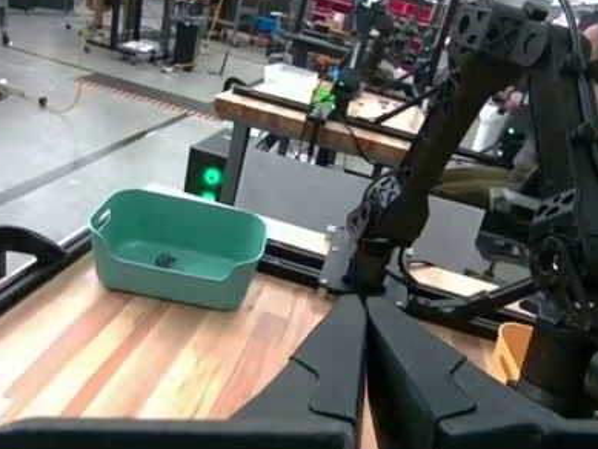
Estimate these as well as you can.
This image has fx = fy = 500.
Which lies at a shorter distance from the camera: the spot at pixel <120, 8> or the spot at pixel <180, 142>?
spot at pixel <180, 142>
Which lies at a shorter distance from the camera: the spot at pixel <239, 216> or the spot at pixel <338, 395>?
spot at pixel <338, 395>
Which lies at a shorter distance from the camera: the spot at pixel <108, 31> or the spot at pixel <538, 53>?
spot at pixel <538, 53>
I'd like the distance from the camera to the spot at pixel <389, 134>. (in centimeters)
175
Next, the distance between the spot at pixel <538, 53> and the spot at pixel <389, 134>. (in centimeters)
135
